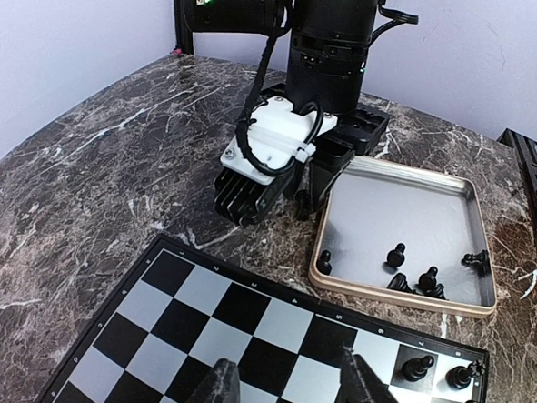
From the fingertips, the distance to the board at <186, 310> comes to 13.0 cm.
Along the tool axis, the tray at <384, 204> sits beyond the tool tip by 22.2 cm.
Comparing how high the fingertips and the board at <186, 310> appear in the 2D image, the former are lower.
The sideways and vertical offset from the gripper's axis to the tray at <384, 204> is 10.1 cm to the right and 3.8 cm down.
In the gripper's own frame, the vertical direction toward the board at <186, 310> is down.
